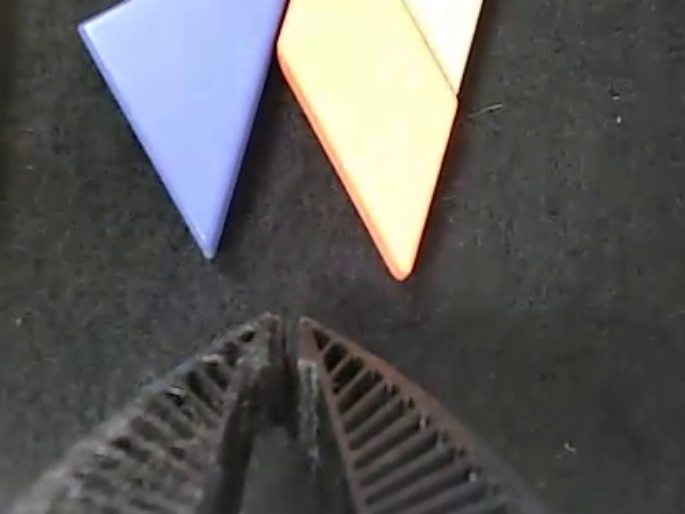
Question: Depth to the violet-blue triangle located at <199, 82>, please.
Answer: The violet-blue triangle located at <199, 82> is at a depth of 134 mm.

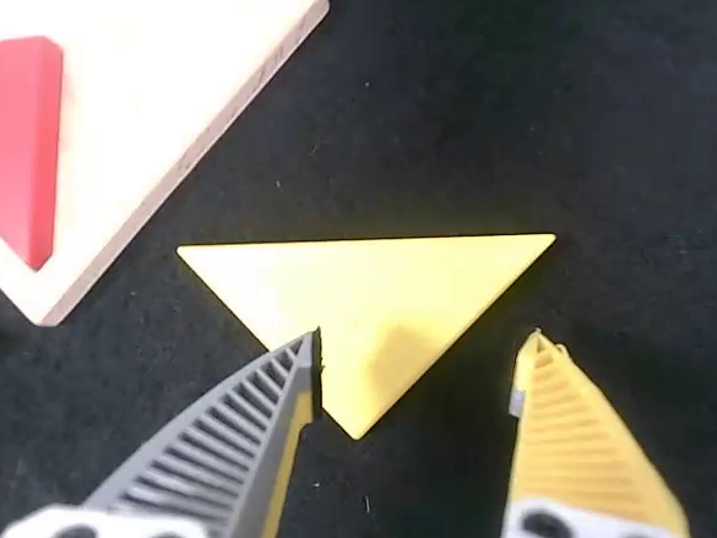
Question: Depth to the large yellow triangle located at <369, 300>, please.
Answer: The large yellow triangle located at <369, 300> is at a depth of 142 mm.

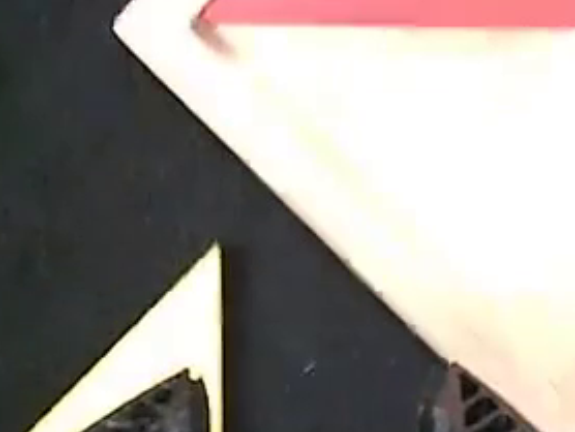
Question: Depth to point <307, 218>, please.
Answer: Point <307, 218> is at a depth of 185 mm.

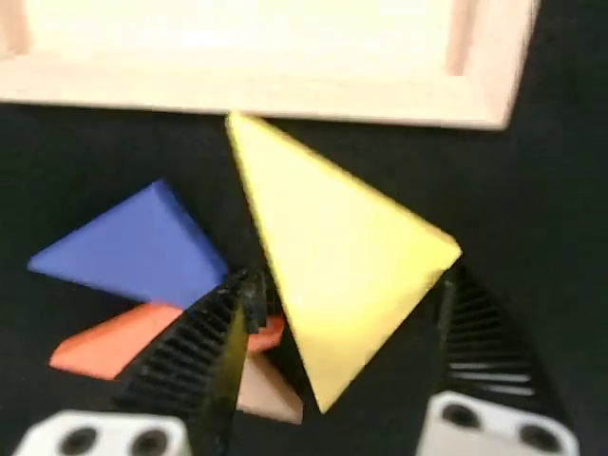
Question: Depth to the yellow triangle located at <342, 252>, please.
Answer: The yellow triangle located at <342, 252> is at a depth of 126 mm.

